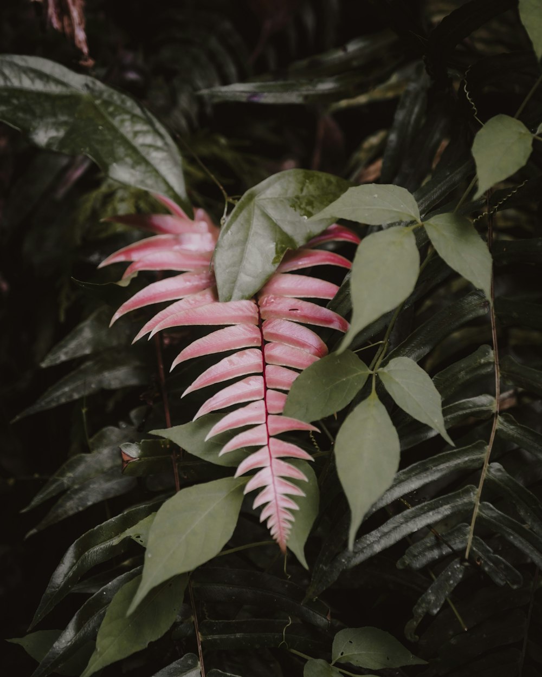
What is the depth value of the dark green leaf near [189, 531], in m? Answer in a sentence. Relative to the camera, the dark green leaf near [189, 531] sits at a depth of 0.323 metres.
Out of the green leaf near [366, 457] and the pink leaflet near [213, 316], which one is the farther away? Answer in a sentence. Of the green leaf near [366, 457] and the pink leaflet near [213, 316], the more remote from the camera is the pink leaflet.
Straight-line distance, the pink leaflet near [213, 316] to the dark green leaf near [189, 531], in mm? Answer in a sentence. Taking depth into account, the pink leaflet near [213, 316] and the dark green leaf near [189, 531] are 124 millimetres apart.
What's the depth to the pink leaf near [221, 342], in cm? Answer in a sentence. From the lens, the pink leaf near [221, 342] is about 38.6 centimetres away.
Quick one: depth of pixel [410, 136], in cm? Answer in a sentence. Pixel [410, 136] lies at roughly 51.7 centimetres from the camera.
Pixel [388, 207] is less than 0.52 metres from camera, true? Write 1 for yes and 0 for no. 1
